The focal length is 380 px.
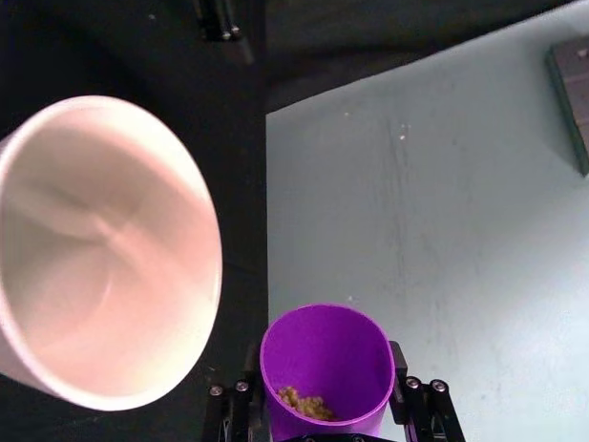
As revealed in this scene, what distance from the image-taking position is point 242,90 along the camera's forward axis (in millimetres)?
485

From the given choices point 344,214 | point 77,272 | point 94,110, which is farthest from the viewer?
point 344,214

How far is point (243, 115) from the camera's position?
1.560ft

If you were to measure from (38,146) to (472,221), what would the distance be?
2.256ft

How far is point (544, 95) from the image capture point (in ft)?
2.32

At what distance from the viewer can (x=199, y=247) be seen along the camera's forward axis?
22.8cm

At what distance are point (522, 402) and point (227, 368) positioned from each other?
0.50m

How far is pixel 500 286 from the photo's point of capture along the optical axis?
0.64m

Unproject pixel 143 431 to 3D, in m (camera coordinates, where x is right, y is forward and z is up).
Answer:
(-0.104, 0.258, -0.146)

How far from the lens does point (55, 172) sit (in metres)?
0.19

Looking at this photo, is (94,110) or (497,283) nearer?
(94,110)

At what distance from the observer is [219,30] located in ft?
0.78

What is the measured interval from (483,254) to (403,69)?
1.444 feet

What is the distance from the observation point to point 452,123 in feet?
2.48

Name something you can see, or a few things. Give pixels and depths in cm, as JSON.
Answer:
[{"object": "cup", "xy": [327, 367], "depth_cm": 16.6}]

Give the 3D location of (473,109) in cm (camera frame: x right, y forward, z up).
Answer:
(36.2, 74.9, 22.5)

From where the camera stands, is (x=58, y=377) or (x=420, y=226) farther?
(x=420, y=226)

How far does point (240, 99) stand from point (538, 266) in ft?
1.84
